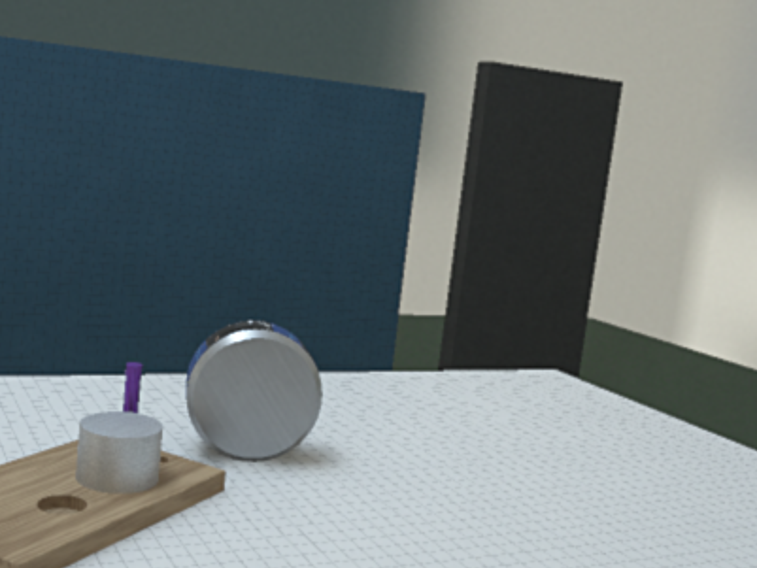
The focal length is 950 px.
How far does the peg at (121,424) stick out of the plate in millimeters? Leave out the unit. 30
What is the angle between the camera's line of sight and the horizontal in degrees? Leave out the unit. 8
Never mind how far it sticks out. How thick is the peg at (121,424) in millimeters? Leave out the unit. 44
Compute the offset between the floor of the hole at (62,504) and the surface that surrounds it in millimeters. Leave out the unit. 7
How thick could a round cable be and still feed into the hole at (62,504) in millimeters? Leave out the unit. 25
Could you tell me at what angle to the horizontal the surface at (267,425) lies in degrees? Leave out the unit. 90
